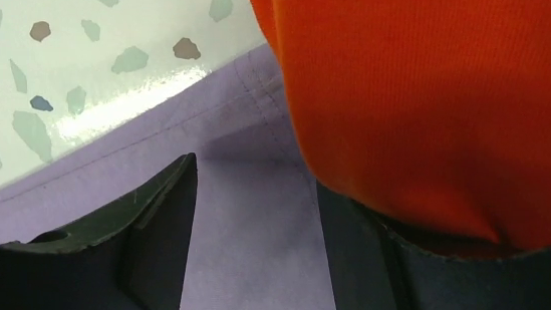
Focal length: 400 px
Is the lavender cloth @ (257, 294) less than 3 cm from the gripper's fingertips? nope
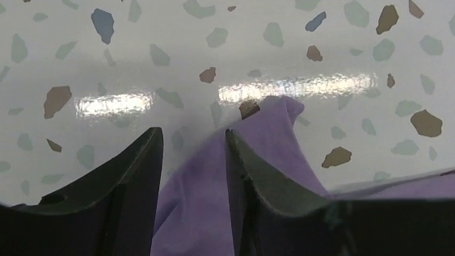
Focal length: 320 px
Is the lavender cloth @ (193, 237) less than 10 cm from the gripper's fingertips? yep
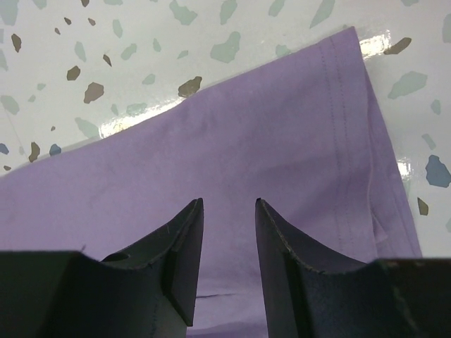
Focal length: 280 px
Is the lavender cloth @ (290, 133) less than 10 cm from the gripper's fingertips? yep
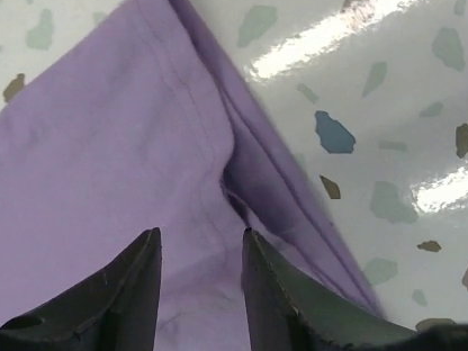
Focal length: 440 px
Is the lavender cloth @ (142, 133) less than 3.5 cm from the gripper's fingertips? nope
